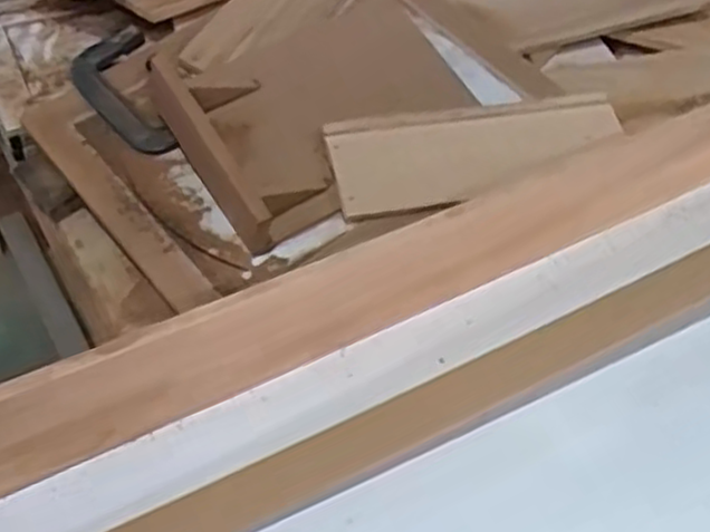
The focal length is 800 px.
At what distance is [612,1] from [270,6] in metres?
0.462

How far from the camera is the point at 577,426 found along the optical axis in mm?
797

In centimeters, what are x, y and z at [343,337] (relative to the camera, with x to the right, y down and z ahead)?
(-1.3, 7.0, 80.1)

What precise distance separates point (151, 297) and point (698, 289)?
526 millimetres

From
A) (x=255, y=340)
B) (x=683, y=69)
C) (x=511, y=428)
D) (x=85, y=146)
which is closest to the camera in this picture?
(x=255, y=340)

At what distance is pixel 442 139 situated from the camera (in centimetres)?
92.1

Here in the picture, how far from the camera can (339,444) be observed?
678 millimetres

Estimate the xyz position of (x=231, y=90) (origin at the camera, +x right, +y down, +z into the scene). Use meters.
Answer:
(-0.142, -0.201, 0.910)

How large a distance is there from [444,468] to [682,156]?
1.466 ft

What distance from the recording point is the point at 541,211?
84.2 centimetres

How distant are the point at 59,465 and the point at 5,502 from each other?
0.181ft

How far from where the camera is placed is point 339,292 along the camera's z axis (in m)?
0.738

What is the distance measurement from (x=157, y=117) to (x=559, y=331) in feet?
1.726

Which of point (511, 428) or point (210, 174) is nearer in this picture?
point (511, 428)

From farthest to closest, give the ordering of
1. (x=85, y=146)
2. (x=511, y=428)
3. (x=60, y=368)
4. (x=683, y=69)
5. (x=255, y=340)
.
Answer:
(x=683, y=69) > (x=85, y=146) > (x=511, y=428) > (x=255, y=340) > (x=60, y=368)

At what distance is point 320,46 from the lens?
40.03 inches

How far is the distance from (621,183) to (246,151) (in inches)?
15.99

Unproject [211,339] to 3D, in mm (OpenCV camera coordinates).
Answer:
(-119, 61, 654)

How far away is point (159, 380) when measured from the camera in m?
0.667

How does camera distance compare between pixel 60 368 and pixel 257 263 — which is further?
pixel 257 263

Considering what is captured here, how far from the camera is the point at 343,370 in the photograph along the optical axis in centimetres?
78.9

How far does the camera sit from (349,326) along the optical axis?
0.795 metres

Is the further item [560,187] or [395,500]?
[560,187]
